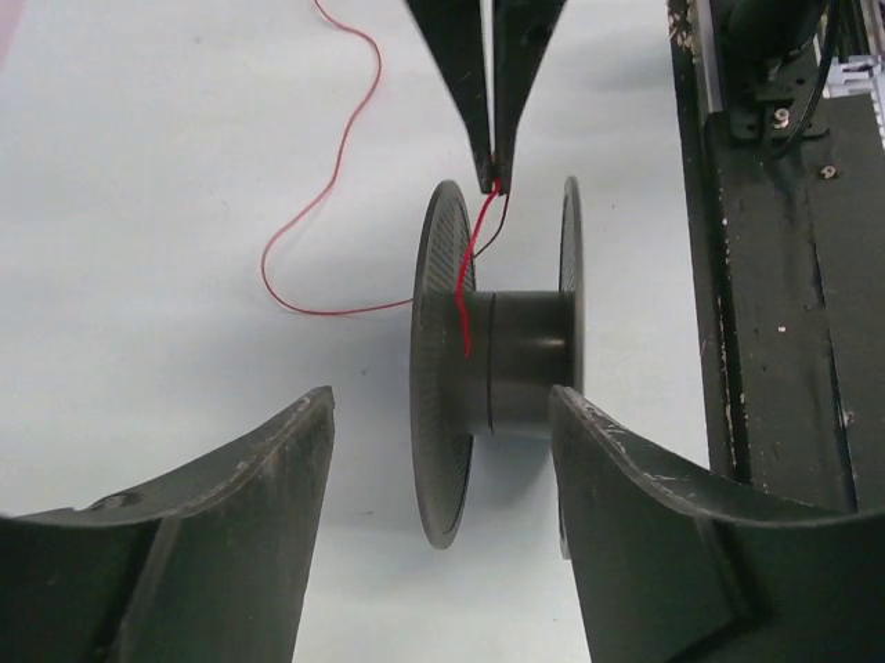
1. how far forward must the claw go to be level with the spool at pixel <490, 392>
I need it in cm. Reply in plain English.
Projected onto the approach axis, the distance from the fingertips to the spool at pixel <490, 392> comes to 7.0cm.
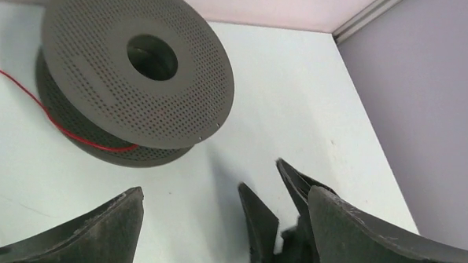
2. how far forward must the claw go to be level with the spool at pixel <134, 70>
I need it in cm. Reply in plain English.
Projected onto the approach axis, the distance from the fingertips to the spool at pixel <134, 70> comes to 17.3cm.
